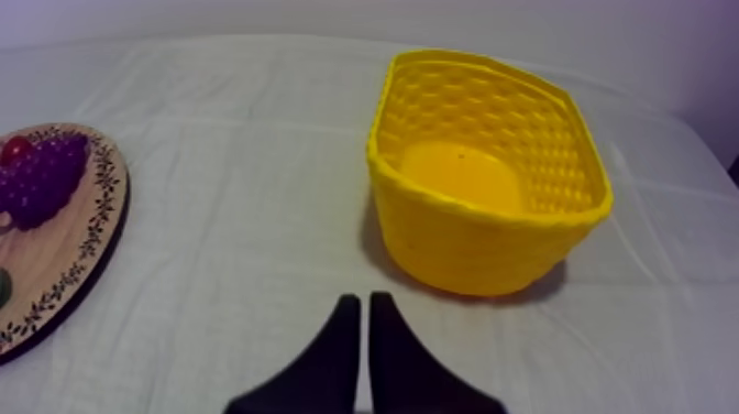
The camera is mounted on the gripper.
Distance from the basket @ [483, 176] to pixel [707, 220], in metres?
0.333 metres
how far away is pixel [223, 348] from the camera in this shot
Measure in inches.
10.2 inches
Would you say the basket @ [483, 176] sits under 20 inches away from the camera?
Yes
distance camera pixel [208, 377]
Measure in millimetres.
242 millimetres
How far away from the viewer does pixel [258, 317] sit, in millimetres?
280 millimetres
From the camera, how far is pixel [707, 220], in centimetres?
44.7 centimetres
